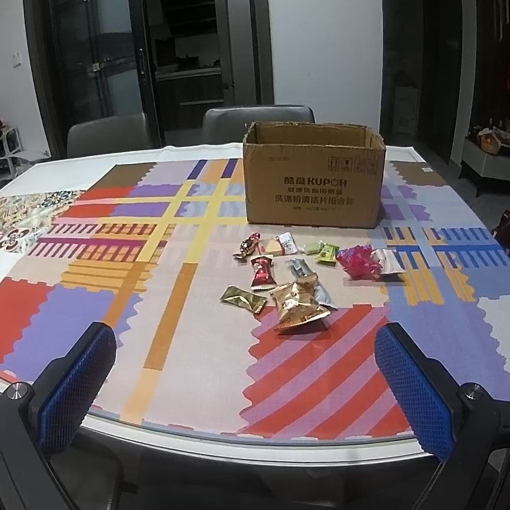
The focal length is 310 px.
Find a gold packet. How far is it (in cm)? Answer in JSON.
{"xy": [297, 306], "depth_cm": 35.6}
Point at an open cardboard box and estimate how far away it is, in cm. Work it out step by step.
Pixel: (314, 175)
Endpoints: (243, 170), (382, 177)
Apparent size = √((382 − 243)² + (177 − 170)²) = 139 px
True size ≈ 22.8 cm
Distance = focal length × true size ÷ apparent size = 310 × 22.8 ÷ 139 = 50.8 cm
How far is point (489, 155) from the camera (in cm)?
180.9
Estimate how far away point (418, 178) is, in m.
0.696
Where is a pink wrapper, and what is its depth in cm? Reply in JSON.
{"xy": [360, 260], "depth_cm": 41.8}
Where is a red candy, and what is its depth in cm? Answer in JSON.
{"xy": [262, 272], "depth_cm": 43.4}
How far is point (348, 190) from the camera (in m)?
0.493
